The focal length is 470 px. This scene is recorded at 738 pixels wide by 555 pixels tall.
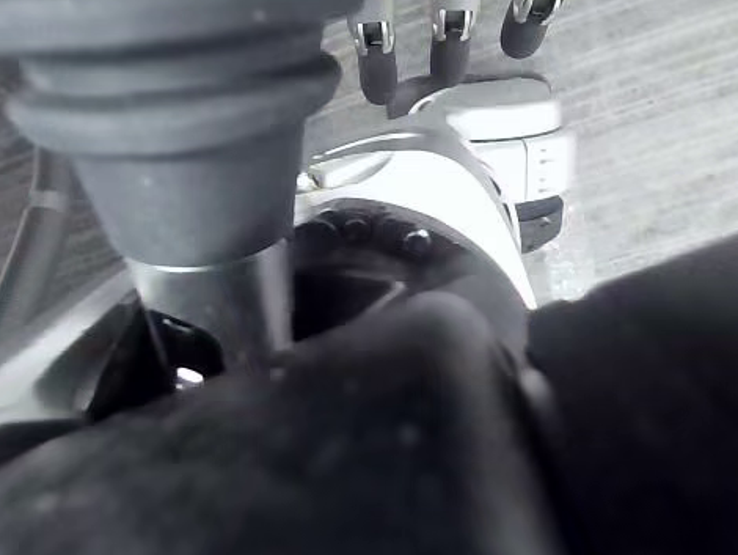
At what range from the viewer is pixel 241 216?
57mm

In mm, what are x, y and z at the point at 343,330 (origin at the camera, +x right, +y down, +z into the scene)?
(-3, 7, 63)

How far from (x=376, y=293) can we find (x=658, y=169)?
0.552 metres

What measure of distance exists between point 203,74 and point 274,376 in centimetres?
3.3

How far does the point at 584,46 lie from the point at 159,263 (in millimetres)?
584

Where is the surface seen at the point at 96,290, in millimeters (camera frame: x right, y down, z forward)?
(-40, 2, 69)

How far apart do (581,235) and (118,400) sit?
58.7 cm

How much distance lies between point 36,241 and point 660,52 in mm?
783

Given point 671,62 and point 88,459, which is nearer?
point 88,459

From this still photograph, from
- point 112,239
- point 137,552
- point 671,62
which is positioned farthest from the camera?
point 671,62

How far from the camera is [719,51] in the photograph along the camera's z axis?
20.19 inches

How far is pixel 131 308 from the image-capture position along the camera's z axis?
0.066 meters

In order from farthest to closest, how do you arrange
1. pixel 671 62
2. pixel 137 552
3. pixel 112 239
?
pixel 671 62, pixel 112 239, pixel 137 552

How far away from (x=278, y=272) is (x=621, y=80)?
58.6 cm

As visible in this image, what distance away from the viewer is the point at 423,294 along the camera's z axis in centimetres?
7.9

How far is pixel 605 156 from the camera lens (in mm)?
549

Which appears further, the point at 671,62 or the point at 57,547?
the point at 671,62

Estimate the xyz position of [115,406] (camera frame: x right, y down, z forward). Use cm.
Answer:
(-3.7, 1.9, 6.9)

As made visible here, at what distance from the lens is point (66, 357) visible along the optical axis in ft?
0.230

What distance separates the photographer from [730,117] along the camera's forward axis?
0.530 metres

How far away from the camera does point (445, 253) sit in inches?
5.49

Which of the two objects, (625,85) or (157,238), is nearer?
(157,238)

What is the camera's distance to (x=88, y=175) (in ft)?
0.171
